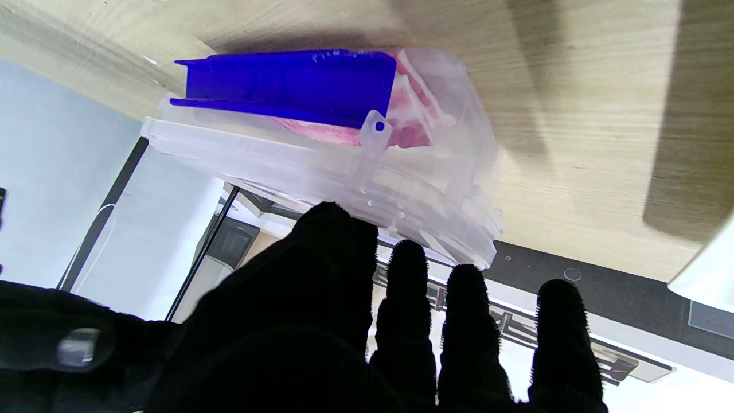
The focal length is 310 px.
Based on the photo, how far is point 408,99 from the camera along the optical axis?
125 millimetres

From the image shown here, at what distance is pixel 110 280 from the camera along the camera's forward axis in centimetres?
106.2

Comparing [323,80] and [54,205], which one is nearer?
[323,80]

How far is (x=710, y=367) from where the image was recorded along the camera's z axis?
345 millimetres

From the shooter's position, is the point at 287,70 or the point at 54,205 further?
the point at 54,205

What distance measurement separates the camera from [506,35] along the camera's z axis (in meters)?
0.107

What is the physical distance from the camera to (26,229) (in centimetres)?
88.0

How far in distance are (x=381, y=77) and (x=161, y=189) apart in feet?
4.214

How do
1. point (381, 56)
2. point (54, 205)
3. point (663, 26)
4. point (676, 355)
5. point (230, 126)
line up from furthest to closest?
point (54, 205)
point (676, 355)
point (230, 126)
point (381, 56)
point (663, 26)

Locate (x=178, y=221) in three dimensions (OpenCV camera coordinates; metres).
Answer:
(-0.760, 0.055, 1.202)

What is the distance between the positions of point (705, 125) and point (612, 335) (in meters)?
0.393

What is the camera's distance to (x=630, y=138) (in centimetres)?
13.7

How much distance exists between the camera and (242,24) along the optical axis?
15.7 centimetres

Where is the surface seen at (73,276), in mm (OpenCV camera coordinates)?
(-963, 221, 984)

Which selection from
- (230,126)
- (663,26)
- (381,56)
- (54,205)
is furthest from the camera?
(54,205)

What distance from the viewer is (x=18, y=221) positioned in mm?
866

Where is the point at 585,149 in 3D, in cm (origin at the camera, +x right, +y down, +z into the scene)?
(10.6, -2.9, 15.8)

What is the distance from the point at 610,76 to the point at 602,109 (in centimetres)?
2.2

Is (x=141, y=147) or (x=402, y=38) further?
(x=141, y=147)

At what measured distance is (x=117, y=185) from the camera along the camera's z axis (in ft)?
3.359

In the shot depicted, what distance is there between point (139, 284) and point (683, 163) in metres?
1.448

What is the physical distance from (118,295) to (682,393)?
1455 mm
